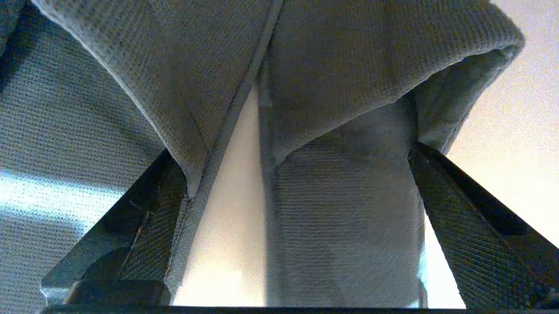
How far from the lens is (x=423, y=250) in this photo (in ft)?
0.458

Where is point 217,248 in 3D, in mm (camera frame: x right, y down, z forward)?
(-30, 45, 134)

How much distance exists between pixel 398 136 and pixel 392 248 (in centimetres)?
5.4

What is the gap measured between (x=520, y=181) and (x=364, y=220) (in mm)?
115

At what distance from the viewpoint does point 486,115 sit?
16.6 centimetres

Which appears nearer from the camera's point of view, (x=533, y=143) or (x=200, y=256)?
(x=200, y=256)

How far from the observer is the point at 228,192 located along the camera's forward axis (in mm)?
135

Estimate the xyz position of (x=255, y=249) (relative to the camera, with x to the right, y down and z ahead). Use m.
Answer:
(-0.012, 0.046, 0.137)

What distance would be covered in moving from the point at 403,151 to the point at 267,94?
70mm

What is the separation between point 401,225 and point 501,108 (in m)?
0.100

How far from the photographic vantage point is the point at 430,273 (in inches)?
5.53

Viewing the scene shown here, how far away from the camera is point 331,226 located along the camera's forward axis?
5.08 inches

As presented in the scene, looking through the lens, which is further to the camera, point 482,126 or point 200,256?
point 482,126

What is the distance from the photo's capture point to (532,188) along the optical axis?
0.172 meters

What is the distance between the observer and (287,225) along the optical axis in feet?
0.420

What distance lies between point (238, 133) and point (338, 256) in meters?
0.073

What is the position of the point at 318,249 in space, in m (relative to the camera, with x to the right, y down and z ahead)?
(0.017, 0.043, 0.128)

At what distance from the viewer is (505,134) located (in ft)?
0.552

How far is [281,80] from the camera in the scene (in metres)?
0.125

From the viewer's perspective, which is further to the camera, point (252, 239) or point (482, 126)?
point (482, 126)

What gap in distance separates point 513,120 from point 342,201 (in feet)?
0.410
